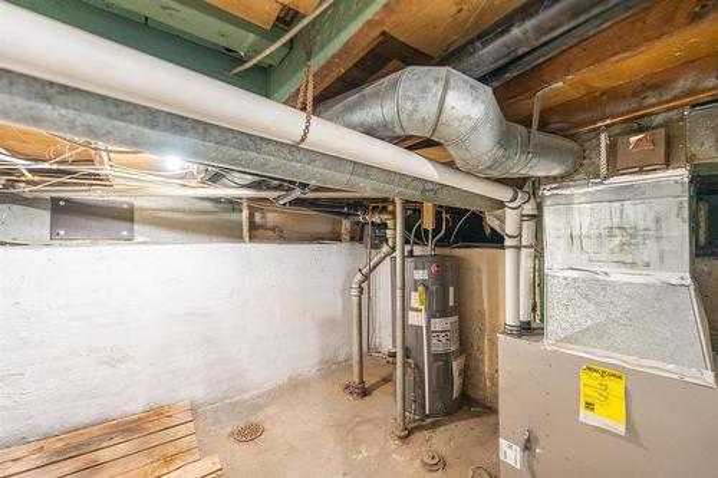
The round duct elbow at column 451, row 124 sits 1.39 m from the camera.
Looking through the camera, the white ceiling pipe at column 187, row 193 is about 2.60 m away.
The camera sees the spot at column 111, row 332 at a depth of 2.91 m.
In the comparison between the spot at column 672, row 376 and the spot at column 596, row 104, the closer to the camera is the spot at column 672, row 376.
